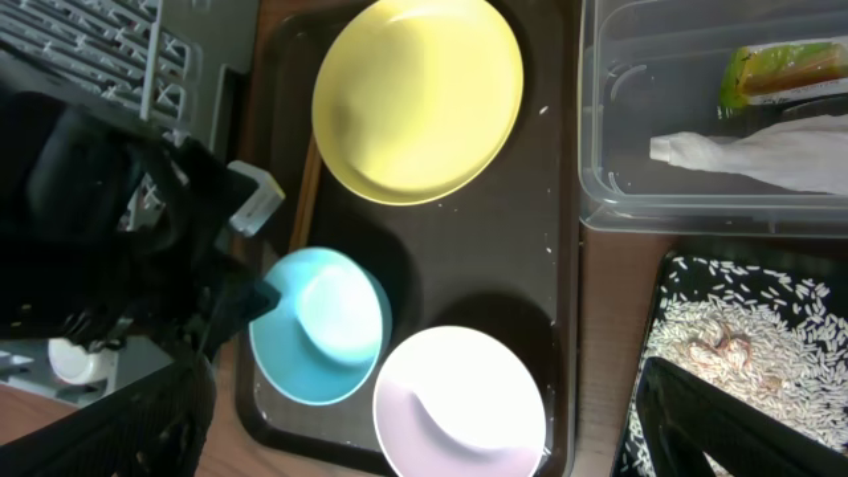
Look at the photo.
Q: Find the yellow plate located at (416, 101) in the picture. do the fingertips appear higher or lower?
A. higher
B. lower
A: B
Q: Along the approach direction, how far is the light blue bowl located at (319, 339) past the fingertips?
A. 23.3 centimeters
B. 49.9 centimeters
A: A
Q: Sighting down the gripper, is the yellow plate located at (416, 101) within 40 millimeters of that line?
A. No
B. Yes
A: B
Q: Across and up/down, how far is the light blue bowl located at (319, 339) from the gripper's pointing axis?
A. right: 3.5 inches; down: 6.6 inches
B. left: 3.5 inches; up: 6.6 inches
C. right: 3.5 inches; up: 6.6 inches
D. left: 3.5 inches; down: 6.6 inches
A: D
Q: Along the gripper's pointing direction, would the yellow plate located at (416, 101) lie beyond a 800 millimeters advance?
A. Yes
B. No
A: B
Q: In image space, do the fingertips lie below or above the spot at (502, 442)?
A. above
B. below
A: A
